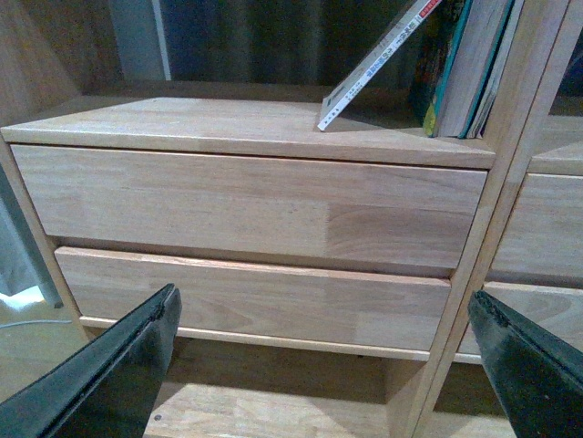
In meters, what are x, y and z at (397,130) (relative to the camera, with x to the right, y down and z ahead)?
(0.128, -0.112, 0.434)

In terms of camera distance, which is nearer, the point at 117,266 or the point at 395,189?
the point at 395,189

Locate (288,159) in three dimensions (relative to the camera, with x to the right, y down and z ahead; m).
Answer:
(-0.003, -0.071, 0.401)

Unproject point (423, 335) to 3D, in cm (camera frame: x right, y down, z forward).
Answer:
(19.0, 16.0, 52.2)

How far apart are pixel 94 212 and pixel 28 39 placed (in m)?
0.230

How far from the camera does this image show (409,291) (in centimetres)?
47.9

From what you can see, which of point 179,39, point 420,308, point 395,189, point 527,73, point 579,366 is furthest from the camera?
point 179,39

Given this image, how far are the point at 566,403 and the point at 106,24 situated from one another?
2.429 ft

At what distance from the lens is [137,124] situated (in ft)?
1.442

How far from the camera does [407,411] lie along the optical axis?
2.161 feet

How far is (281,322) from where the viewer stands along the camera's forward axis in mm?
535

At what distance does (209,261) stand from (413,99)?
0.367 m

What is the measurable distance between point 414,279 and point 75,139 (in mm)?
451

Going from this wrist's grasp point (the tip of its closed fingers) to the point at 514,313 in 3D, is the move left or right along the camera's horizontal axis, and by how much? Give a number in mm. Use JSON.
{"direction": "right", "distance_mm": 46}

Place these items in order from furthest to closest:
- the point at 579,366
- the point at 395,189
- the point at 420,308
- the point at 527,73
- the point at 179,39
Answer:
the point at 179,39 → the point at 420,308 → the point at 395,189 → the point at 527,73 → the point at 579,366

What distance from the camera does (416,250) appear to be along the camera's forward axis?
0.443 metres

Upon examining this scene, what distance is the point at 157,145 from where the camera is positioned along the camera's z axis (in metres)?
0.411

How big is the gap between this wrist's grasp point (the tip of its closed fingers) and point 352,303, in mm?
415

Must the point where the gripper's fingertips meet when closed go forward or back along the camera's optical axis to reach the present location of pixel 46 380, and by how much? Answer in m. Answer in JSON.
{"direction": "back", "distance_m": 0.038}

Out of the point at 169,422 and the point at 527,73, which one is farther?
the point at 169,422

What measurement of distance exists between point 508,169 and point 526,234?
8.8 centimetres

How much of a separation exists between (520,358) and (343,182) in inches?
13.10

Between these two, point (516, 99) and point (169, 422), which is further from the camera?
point (169, 422)

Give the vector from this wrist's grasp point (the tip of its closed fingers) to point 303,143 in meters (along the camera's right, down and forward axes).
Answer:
(0.005, -0.107, 0.289)

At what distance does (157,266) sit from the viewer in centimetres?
50.3

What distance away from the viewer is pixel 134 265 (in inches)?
19.99

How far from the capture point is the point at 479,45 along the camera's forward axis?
0.355m
